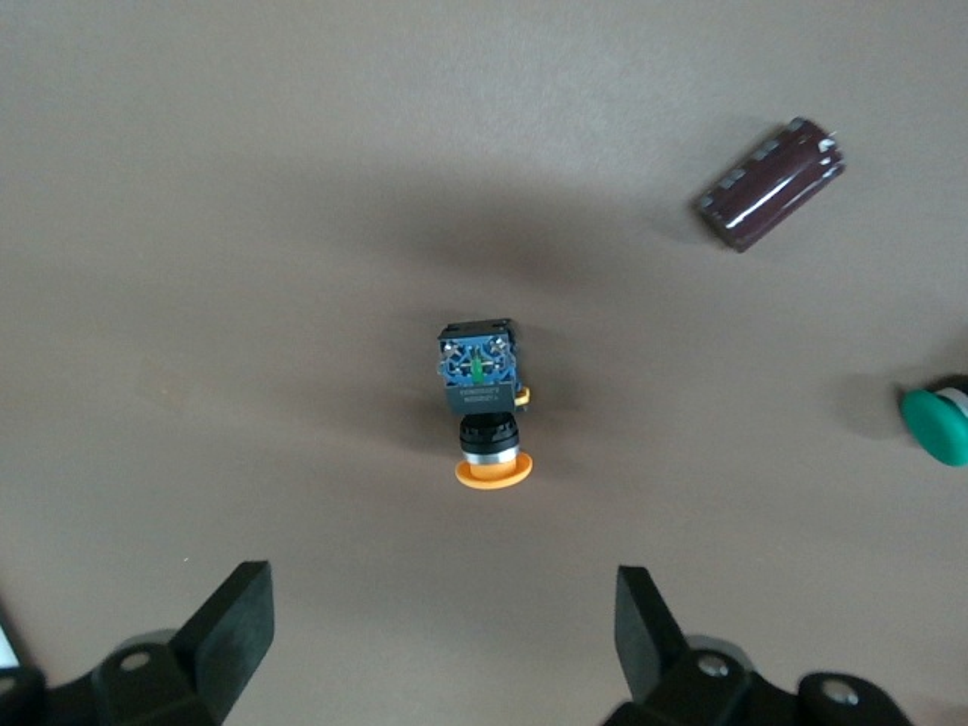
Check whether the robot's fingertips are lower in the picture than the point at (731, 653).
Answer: no
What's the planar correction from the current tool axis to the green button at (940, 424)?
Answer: right by 21.9 cm, up by 2.1 cm
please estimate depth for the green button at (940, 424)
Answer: approx. 26.6 cm
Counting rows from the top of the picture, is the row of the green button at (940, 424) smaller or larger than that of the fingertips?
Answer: smaller
